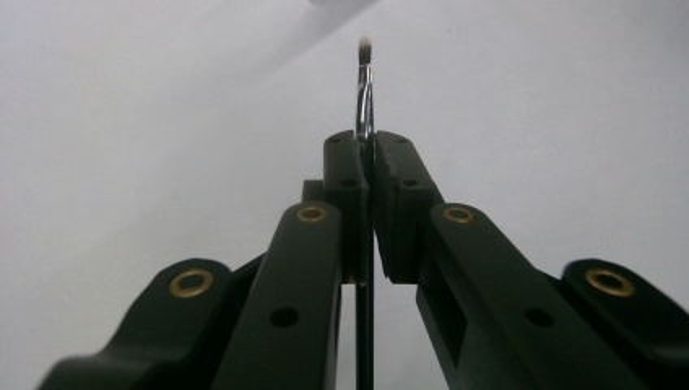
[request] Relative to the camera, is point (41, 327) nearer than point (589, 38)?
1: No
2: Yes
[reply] 2: Yes
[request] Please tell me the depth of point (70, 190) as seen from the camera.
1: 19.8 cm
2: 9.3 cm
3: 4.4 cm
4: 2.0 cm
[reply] 1: 19.8 cm
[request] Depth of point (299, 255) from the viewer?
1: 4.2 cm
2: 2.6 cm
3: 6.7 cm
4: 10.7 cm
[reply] 3: 6.7 cm
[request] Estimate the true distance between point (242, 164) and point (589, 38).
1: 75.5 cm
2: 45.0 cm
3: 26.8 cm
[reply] 3: 26.8 cm
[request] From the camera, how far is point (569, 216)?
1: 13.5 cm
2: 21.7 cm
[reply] 2: 21.7 cm
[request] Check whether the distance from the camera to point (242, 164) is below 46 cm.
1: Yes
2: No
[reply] 1: Yes
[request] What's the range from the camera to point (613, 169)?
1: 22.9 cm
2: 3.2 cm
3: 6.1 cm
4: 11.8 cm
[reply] 1: 22.9 cm
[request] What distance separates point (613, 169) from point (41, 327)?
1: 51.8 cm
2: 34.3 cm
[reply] 2: 34.3 cm
